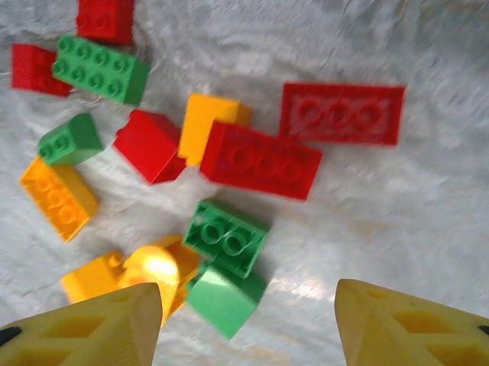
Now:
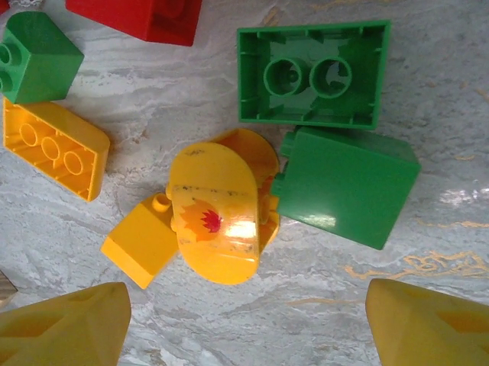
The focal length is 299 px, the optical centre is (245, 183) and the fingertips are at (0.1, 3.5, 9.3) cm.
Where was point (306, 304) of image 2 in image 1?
[183, 359]
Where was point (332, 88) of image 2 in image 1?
[232, 250]
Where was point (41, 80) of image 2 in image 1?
[71, 157]
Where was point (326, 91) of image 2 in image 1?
[229, 250]
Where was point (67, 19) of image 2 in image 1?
[104, 123]
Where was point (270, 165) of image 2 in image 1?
[192, 266]
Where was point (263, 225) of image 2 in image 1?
[174, 302]
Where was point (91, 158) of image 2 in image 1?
[82, 218]
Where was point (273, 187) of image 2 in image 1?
[187, 286]
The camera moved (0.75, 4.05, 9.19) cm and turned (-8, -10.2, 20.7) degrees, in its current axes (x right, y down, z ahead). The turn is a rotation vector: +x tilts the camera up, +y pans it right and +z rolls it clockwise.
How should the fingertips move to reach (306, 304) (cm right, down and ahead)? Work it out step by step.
Same point in image 1: (183, 359)
Lens distortion: small
With the camera's turn undone = (183, 359) rotated by (8, 10.2, -20.7) degrees = (292, 307)
Shift in x = 292 − 306 = -14 px
Pixels from centre = 292 − 245 = 47 px
Depth = (focal length × move right − pixels from centre × move ahead) / shift = (299 × 0.75 − 47 × 9.19) / (-14) = (224.25 − 431.93) / (-14) = -207.68 / (-14) = 14.8 cm
Right of the camera = (x − centre x) × depth / focal length = (306 − 245) × 14.8 / 299 = 3.0 cm
Down from the camera = (y − centre y) × depth / focal length = (304 − 183) × 14.8 / 299 = 6.0 cm
From the fingertips = (right, down, depth) − fingertips = (3.0, 6.0, 14.8) − (0.1, 3.5, 9.3) = (2.9, 2.5, 5.5) cm
Between the fingers? no
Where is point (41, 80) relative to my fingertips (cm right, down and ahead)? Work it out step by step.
Same point in image 1: (71, 157)
Lens distortion: small
With the camera's turn undone = (71, 157) rotated by (8, 10.2, -20.7) degrees = (129, 169)
Shift in y = 169 − 80 = 89 px
Pixels from centre = 169 − 183 = -14 px
Depth = (focal length × move down − pixels from centre × move ahead) / shift = (299 × 4.05 − (-14) × 9.19) / 89 = (1210.95 − (-128.66)) / 89 = 1339.61 / 89 = 15.1 cm
Right of the camera = (x − centre x) × depth / focal length = (41 − 245) × 15.1 / 299 = -10.3 cm
Down from the camera = (y − centre y) × depth / focal length = (80 − 183) × 15.1 / 299 = -5.2 cm
From the fingertips = (right, down, depth) − fingertips = (-10.3, -5.2, 15.1) − (0.1, 3.5, 9.3) = (-10.4, -8.7, 5.8) cm
Between the fingers? no
